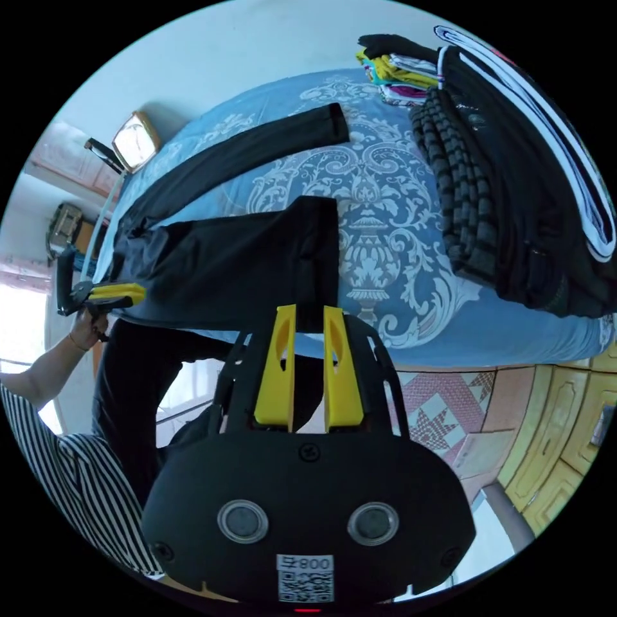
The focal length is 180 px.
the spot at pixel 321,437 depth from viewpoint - 1.9 inches
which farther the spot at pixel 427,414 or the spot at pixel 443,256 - The spot at pixel 427,414
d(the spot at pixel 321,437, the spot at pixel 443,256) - 8.5 inches
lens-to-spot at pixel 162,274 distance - 11.1 inches
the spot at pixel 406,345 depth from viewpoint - 7.0 inches
